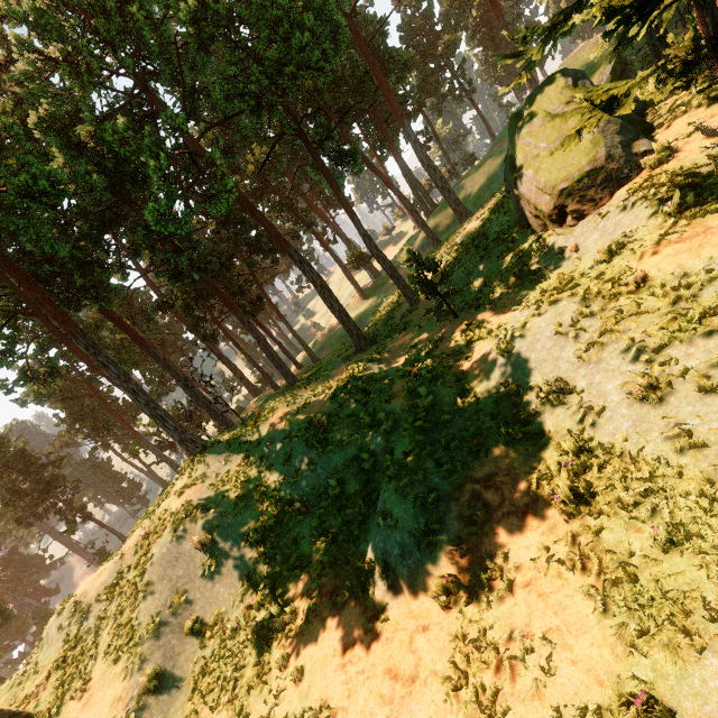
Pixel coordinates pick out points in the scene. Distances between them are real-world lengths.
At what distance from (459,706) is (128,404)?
6879 cm

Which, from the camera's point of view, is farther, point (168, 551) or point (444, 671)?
point (168, 551)

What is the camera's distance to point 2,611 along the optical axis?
1341 inches

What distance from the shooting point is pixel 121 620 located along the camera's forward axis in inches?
489

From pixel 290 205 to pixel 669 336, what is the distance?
135 ft

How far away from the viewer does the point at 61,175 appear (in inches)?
559

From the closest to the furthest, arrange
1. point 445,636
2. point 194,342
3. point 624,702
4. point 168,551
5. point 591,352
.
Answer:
1. point 624,702
2. point 445,636
3. point 591,352
4. point 168,551
5. point 194,342

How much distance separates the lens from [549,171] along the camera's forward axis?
11273 millimetres

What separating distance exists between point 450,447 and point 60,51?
880 inches

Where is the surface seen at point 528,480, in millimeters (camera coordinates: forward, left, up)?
(7266, -3440, -2464)

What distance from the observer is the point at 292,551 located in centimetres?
1161

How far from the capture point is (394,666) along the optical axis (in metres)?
6.55

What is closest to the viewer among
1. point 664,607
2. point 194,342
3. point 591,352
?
point 664,607

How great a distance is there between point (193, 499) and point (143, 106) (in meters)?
19.7

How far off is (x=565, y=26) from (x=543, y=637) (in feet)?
53.8

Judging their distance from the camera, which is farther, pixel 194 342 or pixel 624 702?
pixel 194 342

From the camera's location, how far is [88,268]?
80.1 ft

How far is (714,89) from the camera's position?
10.2 m

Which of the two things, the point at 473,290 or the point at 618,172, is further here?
the point at 473,290

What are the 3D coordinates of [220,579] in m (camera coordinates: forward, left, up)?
(12.35, 4.77, -7.58)

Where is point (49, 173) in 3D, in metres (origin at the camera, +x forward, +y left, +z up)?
(13.95, 12.01, 7.22)

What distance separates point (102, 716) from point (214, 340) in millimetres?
32562

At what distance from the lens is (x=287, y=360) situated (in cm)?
7806
